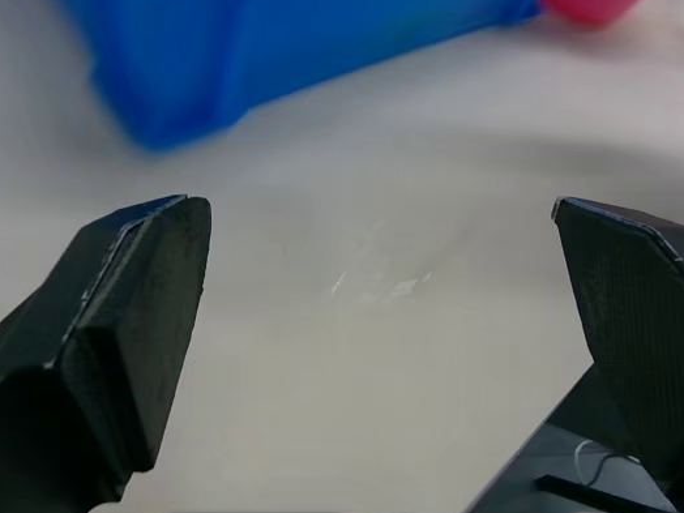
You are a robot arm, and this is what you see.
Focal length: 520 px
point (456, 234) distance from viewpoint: 218 mm.
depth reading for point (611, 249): 78 mm.
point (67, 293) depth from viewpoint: 61 mm.
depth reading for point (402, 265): 205 mm.
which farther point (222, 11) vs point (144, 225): Point (222, 11).
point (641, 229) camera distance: 71 mm.
